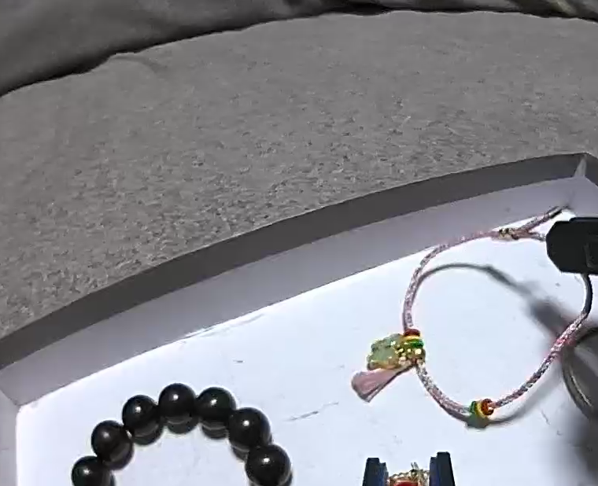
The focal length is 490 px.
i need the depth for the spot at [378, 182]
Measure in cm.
Around 26 cm.
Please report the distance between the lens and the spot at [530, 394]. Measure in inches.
That's 6 in.
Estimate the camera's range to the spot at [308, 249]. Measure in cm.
Roughly 19 cm from the viewpoint.
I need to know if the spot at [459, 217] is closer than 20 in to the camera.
yes
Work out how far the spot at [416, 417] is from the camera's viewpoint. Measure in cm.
About 15 cm from the camera.
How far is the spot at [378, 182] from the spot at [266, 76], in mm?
About 183 mm apart.
